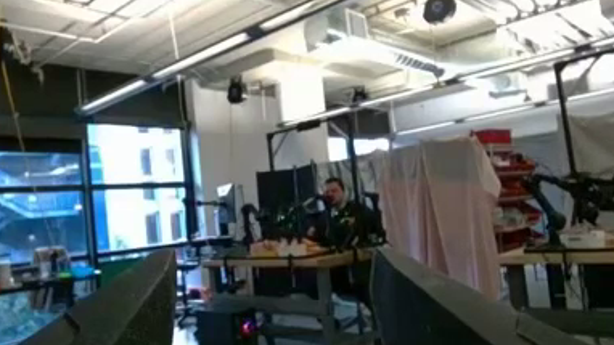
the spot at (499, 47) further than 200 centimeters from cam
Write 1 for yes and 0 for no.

1

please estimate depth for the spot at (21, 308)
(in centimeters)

304.8

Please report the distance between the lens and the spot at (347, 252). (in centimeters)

306.3

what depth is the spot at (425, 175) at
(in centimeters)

366.5

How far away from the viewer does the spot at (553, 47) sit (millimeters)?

4724

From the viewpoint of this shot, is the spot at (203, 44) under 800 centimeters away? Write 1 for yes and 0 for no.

1

